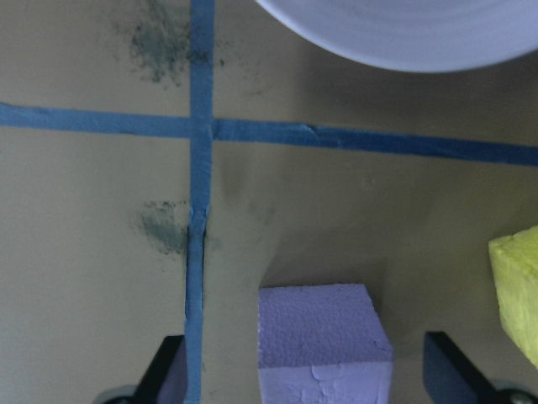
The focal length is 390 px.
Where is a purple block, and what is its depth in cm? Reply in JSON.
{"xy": [324, 340], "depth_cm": 17.3}
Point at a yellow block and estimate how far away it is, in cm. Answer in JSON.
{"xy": [518, 290], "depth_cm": 19.0}
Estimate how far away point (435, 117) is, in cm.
18.2
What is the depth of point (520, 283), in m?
0.185
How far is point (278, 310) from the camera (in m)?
0.196
